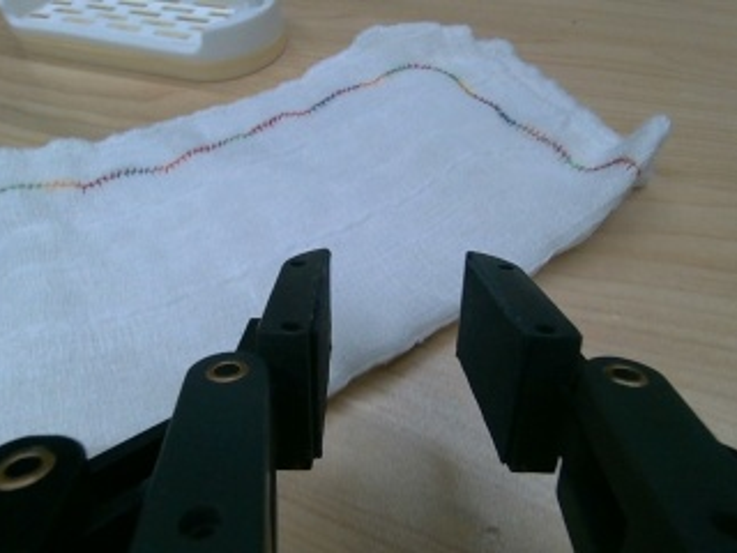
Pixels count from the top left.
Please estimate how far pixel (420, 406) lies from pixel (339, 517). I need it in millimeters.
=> 35 mm
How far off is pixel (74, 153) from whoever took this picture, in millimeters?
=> 202 mm
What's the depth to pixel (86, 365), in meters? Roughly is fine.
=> 0.14 m
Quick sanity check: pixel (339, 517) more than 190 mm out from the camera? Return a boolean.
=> false
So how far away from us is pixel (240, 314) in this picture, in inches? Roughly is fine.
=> 6 in
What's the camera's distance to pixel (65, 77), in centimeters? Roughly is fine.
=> 26 cm
